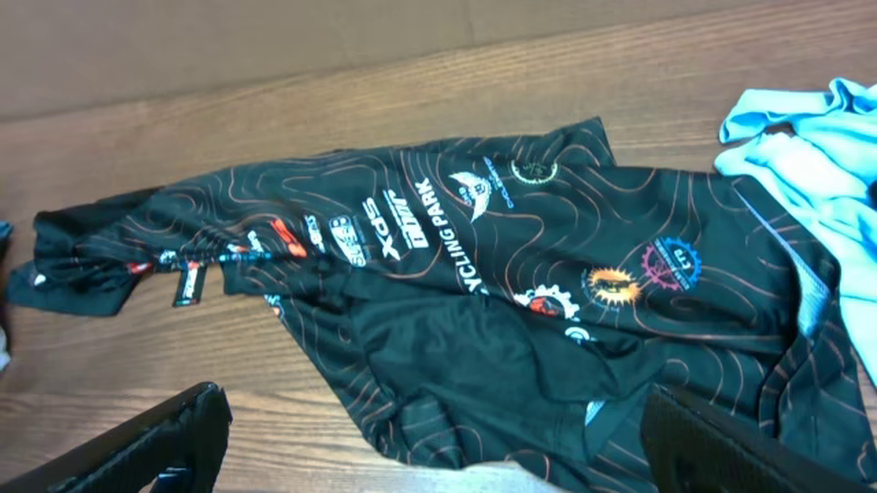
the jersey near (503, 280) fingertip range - 10.8 inches
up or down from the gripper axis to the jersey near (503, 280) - down
